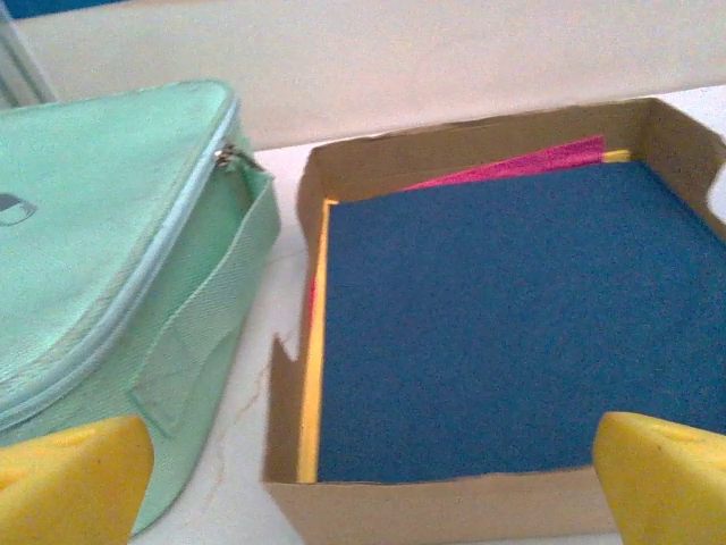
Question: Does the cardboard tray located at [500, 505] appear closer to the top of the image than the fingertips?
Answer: No.

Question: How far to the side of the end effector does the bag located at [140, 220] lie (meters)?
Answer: Left by 0.093 m.

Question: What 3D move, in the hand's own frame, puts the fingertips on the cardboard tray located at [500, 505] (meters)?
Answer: Right by 0.039 m, then down by 0.046 m, then forward by 0.019 m.

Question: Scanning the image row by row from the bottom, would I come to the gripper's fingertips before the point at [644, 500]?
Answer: No.

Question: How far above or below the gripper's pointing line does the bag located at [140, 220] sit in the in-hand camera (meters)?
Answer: Up by 0.013 m.

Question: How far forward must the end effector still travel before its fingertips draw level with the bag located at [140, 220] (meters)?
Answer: 0.101 m.

